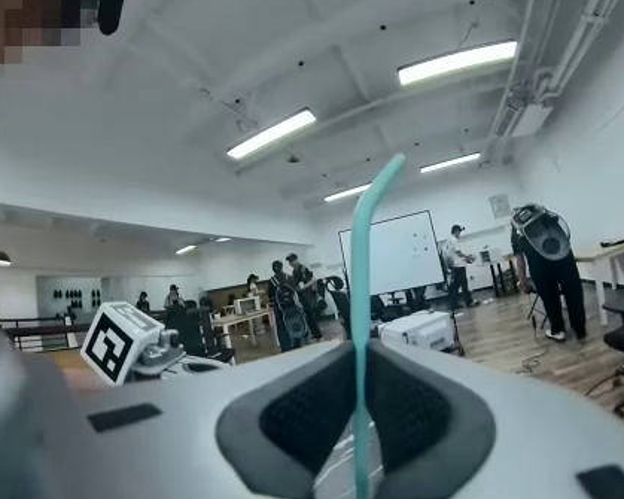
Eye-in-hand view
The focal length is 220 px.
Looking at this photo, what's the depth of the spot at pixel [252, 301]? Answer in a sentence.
Measured from the camera, the spot at pixel [252, 301] is 13.8 feet away.

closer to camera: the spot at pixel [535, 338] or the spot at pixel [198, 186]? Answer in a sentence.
Of the spot at pixel [198, 186] and the spot at pixel [535, 338], the one nearer the lens is the spot at pixel [535, 338].

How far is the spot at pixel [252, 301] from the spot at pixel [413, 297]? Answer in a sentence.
Going straight from the spot at pixel [252, 301] to the spot at pixel [413, 297] covers 9.3 feet.

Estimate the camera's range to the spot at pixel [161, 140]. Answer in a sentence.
Relative to the camera, the spot at pixel [161, 140] sits at a depth of 10.6 feet.

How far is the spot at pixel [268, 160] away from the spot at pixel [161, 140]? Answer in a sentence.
A straight line from the spot at pixel [268, 160] to the spot at pixel [161, 140] would be 6.1 feet long.

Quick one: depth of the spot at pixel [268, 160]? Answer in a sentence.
From the viewpoint of this photo, the spot at pixel [268, 160] is 13.2 feet away.

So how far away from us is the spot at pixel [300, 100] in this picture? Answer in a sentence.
The camera sees the spot at pixel [300, 100] at a depth of 9.7 feet.

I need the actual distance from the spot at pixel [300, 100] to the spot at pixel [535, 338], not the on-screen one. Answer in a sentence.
Going straight from the spot at pixel [300, 100] to the spot at pixel [535, 338] covers 14.3 feet.

